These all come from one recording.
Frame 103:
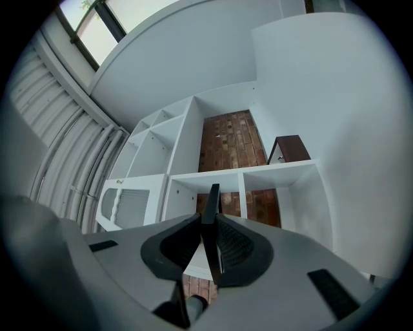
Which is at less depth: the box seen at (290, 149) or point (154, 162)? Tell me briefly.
The box seen at (290, 149), I think.
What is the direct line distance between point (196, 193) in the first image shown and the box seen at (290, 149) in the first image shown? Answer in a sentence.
I'd say 46.5 centimetres.
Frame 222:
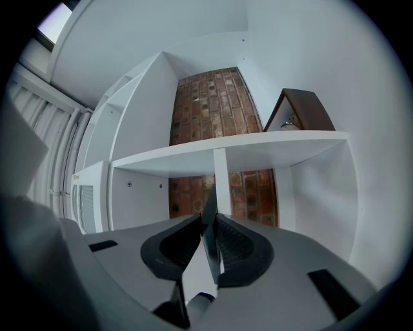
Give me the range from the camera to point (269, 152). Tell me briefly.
Close to 14.4 centimetres.
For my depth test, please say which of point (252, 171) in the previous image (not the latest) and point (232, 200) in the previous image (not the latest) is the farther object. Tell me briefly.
Probably point (232, 200) in the previous image (not the latest).
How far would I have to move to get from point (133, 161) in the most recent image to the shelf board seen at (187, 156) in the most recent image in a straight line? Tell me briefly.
Approximately 10.8 centimetres.
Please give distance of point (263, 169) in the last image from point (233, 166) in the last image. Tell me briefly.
About 14.1 centimetres.
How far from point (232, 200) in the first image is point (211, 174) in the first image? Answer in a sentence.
My estimate is 30.7 centimetres.
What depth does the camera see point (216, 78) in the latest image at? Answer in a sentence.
The depth is 56.2 centimetres.
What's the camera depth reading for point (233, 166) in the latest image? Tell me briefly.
Depth: 22.9 centimetres.
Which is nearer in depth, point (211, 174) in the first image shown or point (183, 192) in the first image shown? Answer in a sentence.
That would be point (211, 174) in the first image shown.
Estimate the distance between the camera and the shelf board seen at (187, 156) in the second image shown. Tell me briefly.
Estimated at 14.7 centimetres.
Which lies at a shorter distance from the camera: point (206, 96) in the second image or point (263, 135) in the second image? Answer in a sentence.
Point (263, 135) in the second image is closer to the camera.
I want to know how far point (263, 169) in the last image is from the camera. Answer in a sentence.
The camera is 29.7 centimetres from point (263, 169) in the last image.
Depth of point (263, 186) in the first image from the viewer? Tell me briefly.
37.5 centimetres or so.
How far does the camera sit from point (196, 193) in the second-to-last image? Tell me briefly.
50.2 centimetres.
